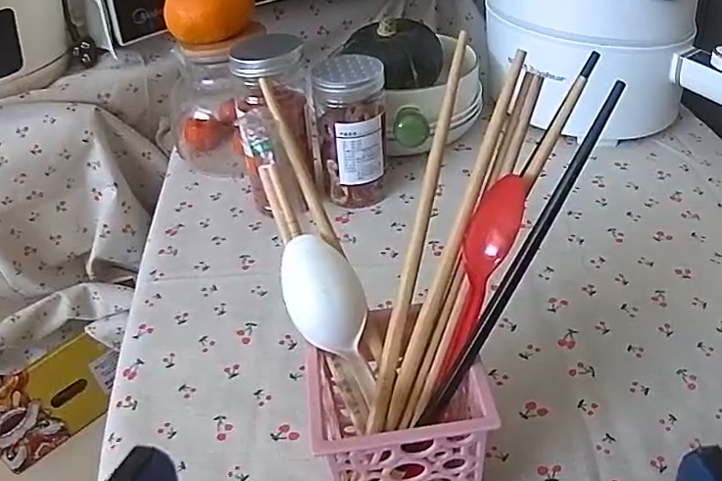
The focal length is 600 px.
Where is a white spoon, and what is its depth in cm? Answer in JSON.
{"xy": [322, 293], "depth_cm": 25.7}
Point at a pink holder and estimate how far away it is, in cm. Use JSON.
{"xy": [409, 479], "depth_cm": 26.0}
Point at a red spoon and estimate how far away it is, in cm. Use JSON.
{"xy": [497, 217], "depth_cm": 24.0}
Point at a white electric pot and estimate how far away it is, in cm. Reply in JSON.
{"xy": [622, 6], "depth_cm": 46.5}
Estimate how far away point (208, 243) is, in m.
0.479
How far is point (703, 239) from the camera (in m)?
0.476
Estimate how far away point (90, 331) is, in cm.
65.1
